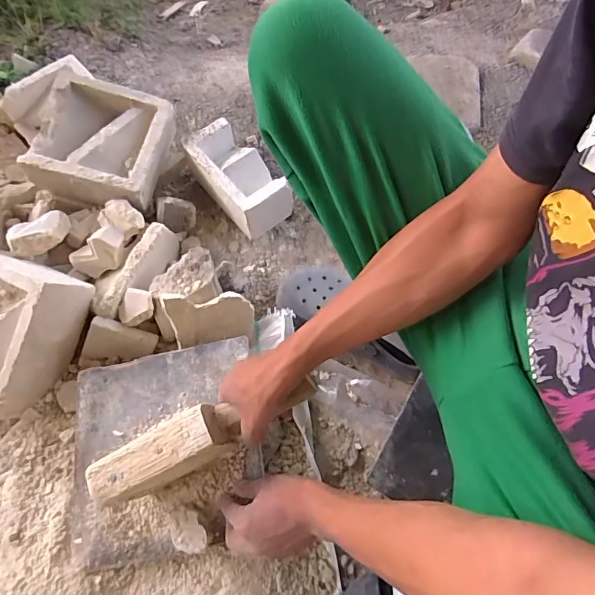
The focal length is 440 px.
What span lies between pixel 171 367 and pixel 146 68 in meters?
0.736

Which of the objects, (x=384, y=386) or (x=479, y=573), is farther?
(x=384, y=386)

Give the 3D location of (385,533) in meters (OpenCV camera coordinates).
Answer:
(0.069, 0.182, 0.364)

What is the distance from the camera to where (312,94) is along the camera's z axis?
0.378m

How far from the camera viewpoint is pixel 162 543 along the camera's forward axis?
572 mm

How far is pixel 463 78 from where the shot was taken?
0.860 m

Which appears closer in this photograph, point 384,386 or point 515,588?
point 515,588

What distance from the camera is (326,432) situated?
0.677 meters

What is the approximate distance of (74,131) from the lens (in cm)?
76.3

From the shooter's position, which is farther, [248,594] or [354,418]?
[354,418]

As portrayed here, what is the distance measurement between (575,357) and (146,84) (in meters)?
0.988

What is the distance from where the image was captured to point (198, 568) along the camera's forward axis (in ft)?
1.874

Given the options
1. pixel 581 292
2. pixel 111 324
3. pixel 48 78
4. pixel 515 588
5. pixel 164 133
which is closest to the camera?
pixel 515 588

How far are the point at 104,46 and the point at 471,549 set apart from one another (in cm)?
117.3

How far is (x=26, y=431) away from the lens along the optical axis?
652mm

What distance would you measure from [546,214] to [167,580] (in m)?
0.577

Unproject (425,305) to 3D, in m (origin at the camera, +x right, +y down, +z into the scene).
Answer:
(0.119, 0.006, 0.413)

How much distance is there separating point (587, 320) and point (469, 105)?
27.02 inches

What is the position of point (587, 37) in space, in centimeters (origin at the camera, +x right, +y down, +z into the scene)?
(16.0, -14.3, 22.9)

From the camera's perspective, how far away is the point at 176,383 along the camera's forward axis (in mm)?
634

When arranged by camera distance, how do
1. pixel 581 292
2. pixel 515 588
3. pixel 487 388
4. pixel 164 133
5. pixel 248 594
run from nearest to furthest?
1. pixel 515 588
2. pixel 581 292
3. pixel 487 388
4. pixel 248 594
5. pixel 164 133

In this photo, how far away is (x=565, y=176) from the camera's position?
0.935 feet

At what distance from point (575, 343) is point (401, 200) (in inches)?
7.32
